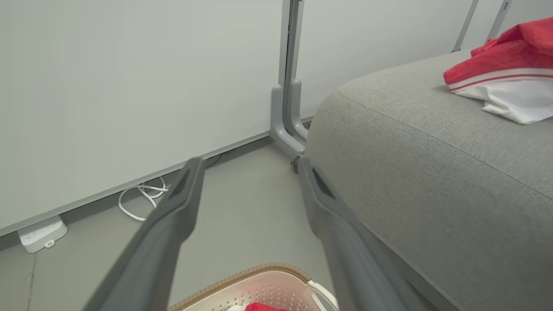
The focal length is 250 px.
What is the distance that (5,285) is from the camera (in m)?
0.47

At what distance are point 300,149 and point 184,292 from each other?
0.50 meters

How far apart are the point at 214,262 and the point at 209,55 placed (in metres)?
0.49

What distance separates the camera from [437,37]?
1.18 m

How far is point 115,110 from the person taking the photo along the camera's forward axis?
52.2cm

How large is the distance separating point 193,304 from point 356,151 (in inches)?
14.55

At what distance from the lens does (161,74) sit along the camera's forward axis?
544mm

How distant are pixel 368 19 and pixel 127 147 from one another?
2.850 feet

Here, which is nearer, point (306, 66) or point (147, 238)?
point (147, 238)

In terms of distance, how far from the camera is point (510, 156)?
324mm

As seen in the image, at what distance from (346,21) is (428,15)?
0.51m

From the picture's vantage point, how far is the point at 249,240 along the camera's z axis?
60.8 centimetres

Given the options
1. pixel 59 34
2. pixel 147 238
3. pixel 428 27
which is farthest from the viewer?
pixel 428 27

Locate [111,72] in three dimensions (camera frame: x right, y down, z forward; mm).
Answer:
(-344, -174, 479)

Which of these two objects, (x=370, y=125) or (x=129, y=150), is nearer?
(x=370, y=125)

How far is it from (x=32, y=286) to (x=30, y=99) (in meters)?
0.40

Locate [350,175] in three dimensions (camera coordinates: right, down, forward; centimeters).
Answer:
(14.6, 3.9, 49.7)

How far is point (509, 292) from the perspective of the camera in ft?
1.04

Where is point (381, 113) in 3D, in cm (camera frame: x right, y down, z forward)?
(18.3, -7.4, 43.9)

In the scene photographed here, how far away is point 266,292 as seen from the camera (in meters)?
0.42

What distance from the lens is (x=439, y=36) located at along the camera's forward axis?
1.19 meters

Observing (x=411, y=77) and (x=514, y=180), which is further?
(x=411, y=77)

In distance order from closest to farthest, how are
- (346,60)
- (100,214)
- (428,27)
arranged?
(100,214) → (346,60) → (428,27)
